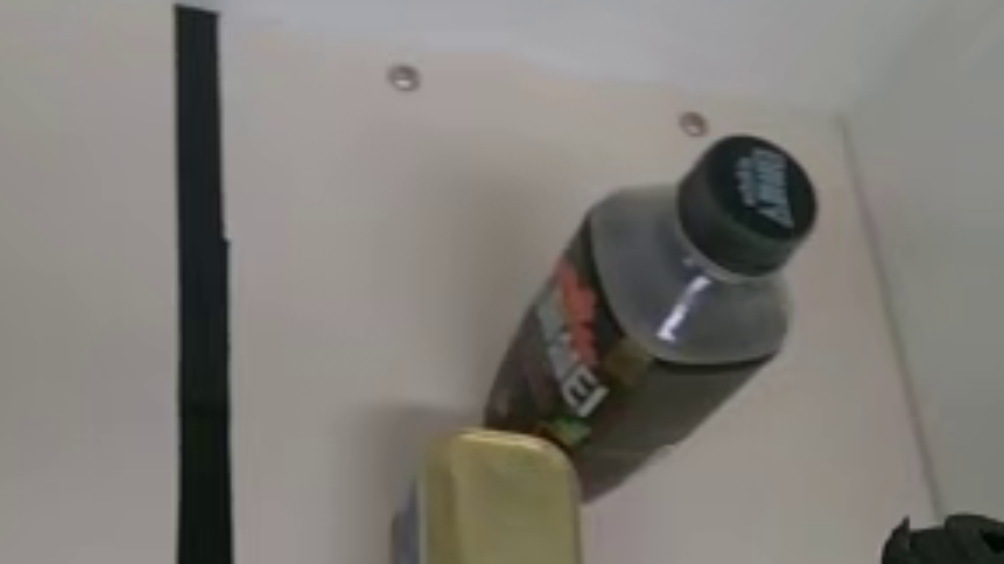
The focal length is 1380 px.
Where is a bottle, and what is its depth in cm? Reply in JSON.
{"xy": [659, 313], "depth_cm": 42.0}
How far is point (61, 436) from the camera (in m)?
0.47
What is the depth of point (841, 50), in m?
0.64
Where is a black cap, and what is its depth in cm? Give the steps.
Location: (743, 201)
Endpoints: (698, 165), (795, 246)
Apparent span = sqrt((795 - 698)^2 + (246 - 165)^2) = 126 px
Physical span: about 3.6 cm
Distance from the camera = focal length * physical span / apparent span = 1380 * 3.6 / 126 = 39.4 cm
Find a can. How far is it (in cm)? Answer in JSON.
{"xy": [488, 562], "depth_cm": 45.1}
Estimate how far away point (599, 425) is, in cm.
46.0
